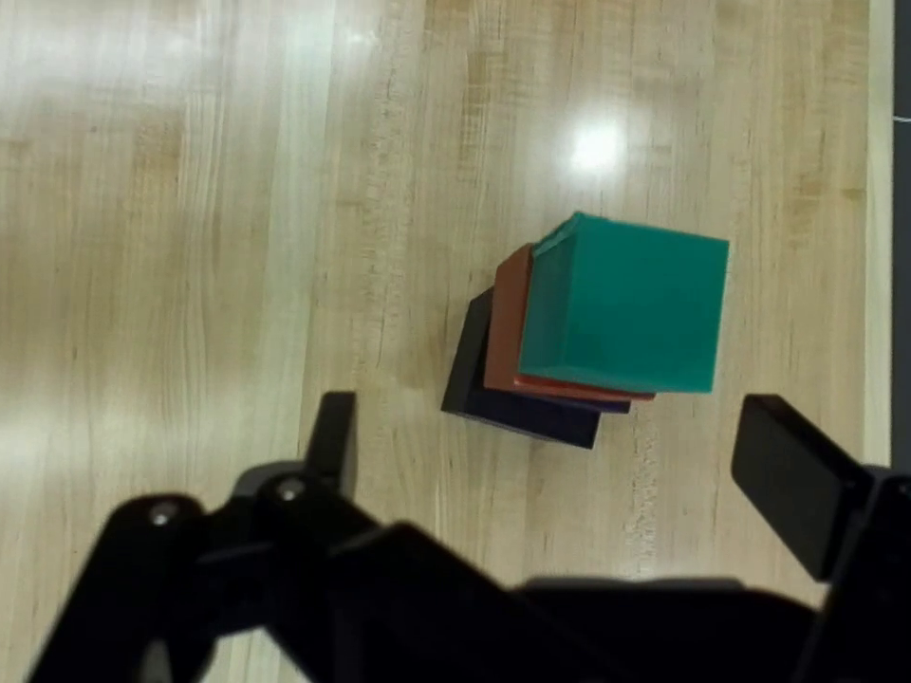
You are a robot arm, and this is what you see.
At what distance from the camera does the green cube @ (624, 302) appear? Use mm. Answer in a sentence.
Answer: Looking through the camera, the green cube @ (624, 302) is about 194mm away.
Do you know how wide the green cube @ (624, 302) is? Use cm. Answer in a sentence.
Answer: A grasp on the green cube @ (624, 302) requires a jaw opening of about 5.7cm.
